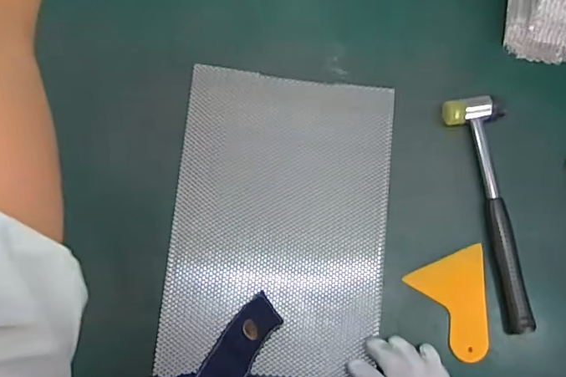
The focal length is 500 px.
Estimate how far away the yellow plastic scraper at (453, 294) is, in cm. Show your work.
Edges: (471, 244), (471, 363)
Physical span ≈ 11.4 cm
Span in the image = 363 − 244 = 119 px
Distance = focal length × physical span ÷ span in the image = 500 × 11.4 ÷ 119 = 47.9 cm
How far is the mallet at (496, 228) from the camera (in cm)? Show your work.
Edges: (473, 96), (508, 334)
Physical span ≈ 24.0 cm
Span in the image = √((508 − 473)² + (334 − 96)²) = 241 px
Distance = focal length × physical span ÷ span in the image = 500 × 24.0 ÷ 241 = 49.8 cm
